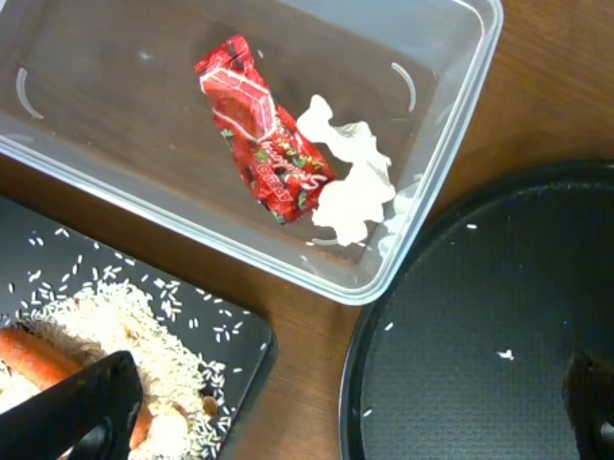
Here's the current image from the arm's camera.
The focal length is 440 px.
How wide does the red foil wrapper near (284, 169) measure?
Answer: I'd estimate 1.8 inches.
